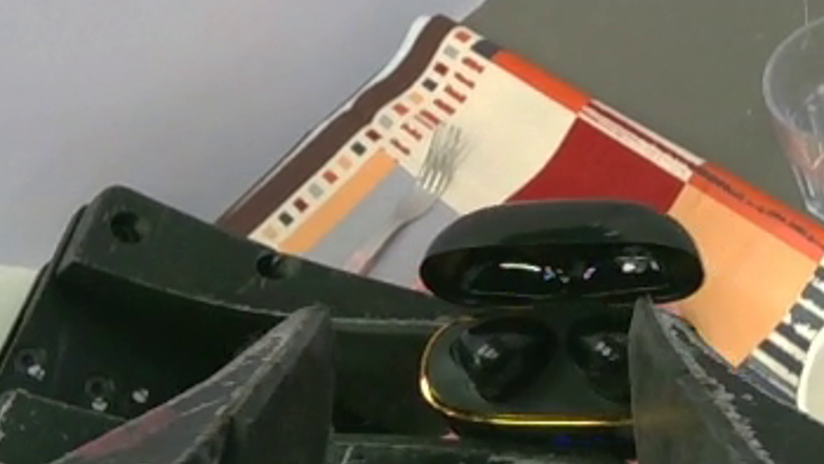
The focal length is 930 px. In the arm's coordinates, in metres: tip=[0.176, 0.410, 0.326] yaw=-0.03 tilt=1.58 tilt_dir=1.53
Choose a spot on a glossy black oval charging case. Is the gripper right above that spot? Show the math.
Glossy black oval charging case: pixel (549, 279)
Spot straight below the gripper: (526, 392)
Error right in the image ~ 0.007 m
Error up in the image ~ 0.018 m
Image right, in the arm's axes = (cos(yaw), sin(yaw)) = (cos(-0.03), sin(-0.03)) = (1.000, -0.030)
Image up, in the arm's axes = (-sin(yaw), cos(yaw)) = (0.030, 1.000)
Move = error right * image right + error up * image up = 0.007 * (1.000, -0.030) + 0.018 * (0.030, 1.000) = (0.008, 0.018) m
New position = tip + move = (0.176, 0.410) + (0.008, 0.018) = (0.184, 0.428) m
Length of the move = sqrt(0.008**2 + 0.018**2) = 0.01970 m
Lined up (within 0.02 m)? 0.01970 < 0.02, so yes
